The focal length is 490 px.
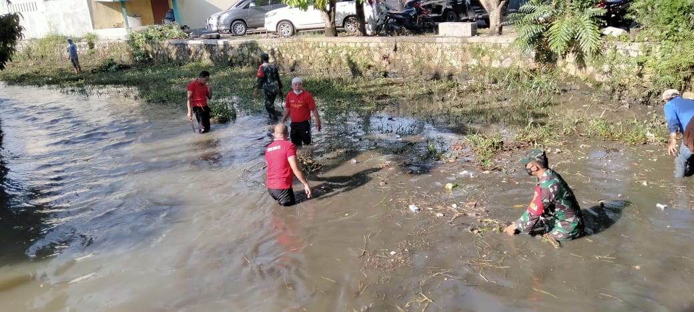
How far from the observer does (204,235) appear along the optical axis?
19.1ft

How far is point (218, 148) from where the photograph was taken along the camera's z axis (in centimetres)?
921

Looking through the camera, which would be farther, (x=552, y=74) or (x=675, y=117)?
(x=552, y=74)

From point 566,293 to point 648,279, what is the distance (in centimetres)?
79

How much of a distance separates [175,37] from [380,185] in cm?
1812

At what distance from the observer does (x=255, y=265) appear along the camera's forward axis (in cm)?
509

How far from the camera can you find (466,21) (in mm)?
18188

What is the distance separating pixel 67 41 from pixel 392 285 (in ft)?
87.2

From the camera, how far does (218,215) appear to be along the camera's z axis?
6.36m

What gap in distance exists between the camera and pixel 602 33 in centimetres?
1091

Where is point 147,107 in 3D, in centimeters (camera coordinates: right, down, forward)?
(-534, -132, 1316)

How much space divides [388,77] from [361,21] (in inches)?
128

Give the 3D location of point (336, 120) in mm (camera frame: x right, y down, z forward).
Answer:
(-220, -759, 10430)

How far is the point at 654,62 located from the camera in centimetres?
962

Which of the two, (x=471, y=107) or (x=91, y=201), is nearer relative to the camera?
(x=91, y=201)

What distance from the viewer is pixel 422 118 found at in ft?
33.5

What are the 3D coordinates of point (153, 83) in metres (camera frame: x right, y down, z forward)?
(-6.69, -2.53, 16.98)

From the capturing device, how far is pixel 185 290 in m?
4.72

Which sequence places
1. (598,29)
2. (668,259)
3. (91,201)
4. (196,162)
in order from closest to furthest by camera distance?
(668,259) → (91,201) → (196,162) → (598,29)

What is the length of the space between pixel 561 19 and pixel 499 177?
6.22 m

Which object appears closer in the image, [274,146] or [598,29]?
[274,146]

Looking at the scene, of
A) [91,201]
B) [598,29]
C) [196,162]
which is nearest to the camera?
[91,201]

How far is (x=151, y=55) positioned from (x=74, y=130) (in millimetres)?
11630
